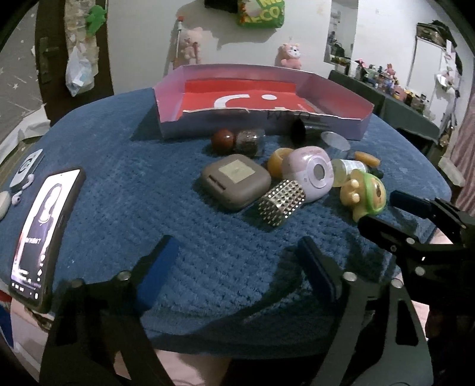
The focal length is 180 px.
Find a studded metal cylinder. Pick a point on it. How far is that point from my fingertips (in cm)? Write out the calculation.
Where the fingertips would meet: pixel (235, 237), depth ≈ 13.1 cm
Studded metal cylinder: pixel (280, 203), depth ≈ 12.3 cm
Forward = object depth − fingertip depth = 12.3 − 13.1 = -0.8 cm
Right of the fingertips ≈ 3.1 cm
Down from the fingertips ≈ -2.5 cm
Distance = √(forward² + right² + down²) = √((-0.8)² + 3.1² + (-2.5)²) = 4.1 cm
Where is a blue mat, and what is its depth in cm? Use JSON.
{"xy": [148, 166], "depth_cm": 17.5}
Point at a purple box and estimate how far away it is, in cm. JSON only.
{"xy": [341, 128], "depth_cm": 22.7}
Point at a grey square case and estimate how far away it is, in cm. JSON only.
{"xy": [234, 181], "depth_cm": 14.0}
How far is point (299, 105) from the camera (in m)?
0.33
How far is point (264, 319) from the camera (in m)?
0.09
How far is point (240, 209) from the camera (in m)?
0.14
